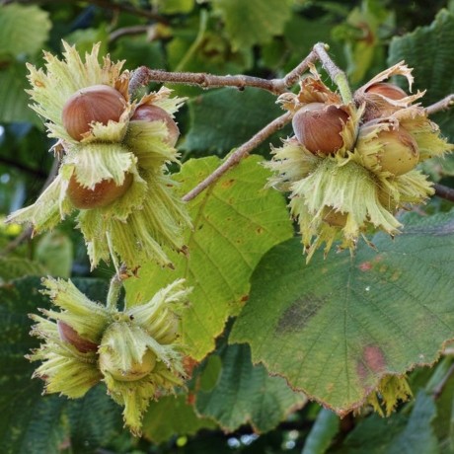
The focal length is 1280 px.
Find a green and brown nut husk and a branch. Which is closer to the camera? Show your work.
Green and brown nut husk: at (109, 159), depth ≈ 33.0 cm
Branch: at (222, 80), depth ≈ 36.6 cm
Comparison: 33.0 < 36.6
Closer to the camera: green and brown nut husk
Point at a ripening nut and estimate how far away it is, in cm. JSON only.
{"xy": [97, 192], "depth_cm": 33.0}
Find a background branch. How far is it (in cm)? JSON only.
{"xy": [240, 154], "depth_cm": 39.4}
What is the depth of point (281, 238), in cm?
42.6
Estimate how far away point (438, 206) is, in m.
0.515
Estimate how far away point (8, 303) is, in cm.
48.1
